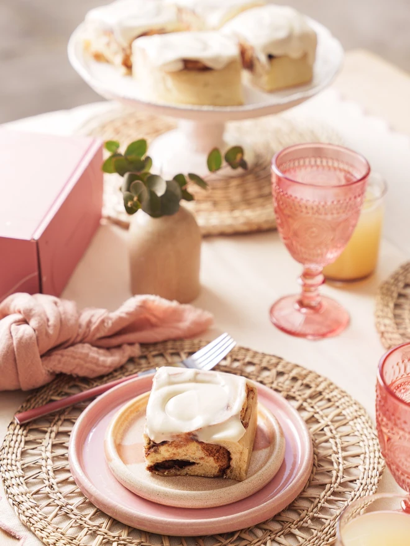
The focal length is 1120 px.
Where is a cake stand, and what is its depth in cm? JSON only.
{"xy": [202, 118], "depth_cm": 117.1}
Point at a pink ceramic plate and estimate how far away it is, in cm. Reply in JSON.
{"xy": [173, 517], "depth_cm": 84.6}
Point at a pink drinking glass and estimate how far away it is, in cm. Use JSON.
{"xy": [315, 228], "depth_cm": 101.0}
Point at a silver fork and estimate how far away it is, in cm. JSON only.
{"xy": [191, 361], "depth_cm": 97.9}
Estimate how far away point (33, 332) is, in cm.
96.4
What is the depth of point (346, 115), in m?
1.412
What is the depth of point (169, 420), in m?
0.862
